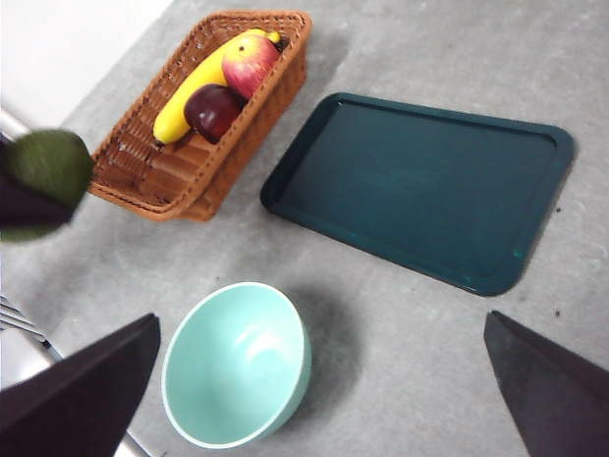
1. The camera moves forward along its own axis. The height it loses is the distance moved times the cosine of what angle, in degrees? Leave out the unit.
39
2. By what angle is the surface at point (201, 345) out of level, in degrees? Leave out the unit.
64
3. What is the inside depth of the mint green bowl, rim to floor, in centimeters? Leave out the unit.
5.1
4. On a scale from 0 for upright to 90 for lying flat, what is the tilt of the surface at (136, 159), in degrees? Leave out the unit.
29
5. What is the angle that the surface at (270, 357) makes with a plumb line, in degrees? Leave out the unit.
86
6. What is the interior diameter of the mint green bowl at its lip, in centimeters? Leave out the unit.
11.4
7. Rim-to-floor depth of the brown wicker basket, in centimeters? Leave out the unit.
5.3
